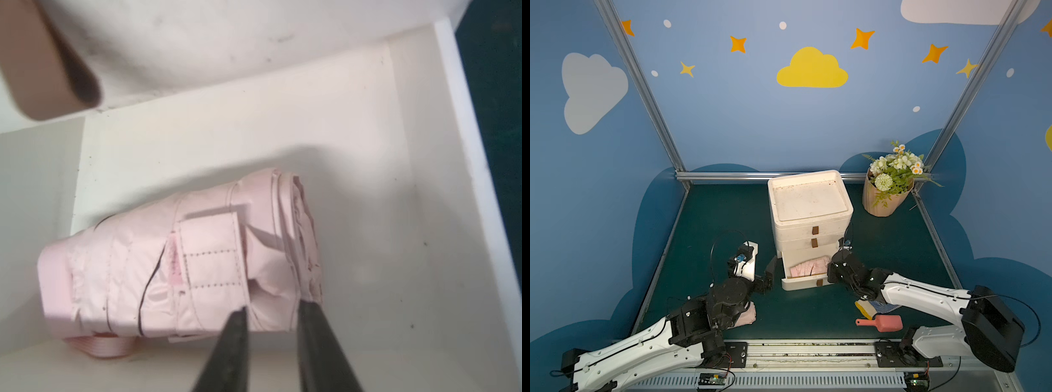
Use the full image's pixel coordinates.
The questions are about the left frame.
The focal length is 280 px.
Measured sideways from the fingers, the position of the pink umbrella at <168, 270> is four centimetres to the left.
The gripper's remaining advance to be level with the pink umbrella at <168, 270> is three centimetres.
